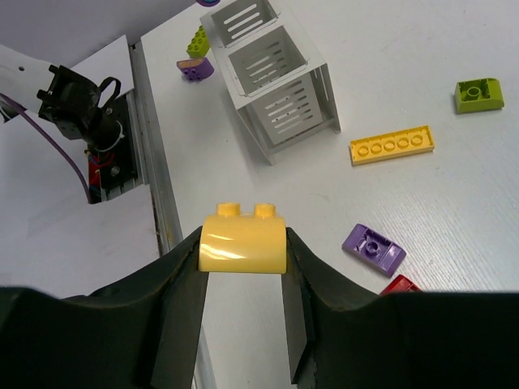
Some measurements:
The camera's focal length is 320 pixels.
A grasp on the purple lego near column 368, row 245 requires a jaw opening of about 3.3 centimeters.
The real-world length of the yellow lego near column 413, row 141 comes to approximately 9.6 centimeters.
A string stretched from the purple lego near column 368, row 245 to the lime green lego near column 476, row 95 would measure 22.0 centimeters.
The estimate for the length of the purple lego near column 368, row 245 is 6.1 centimeters.
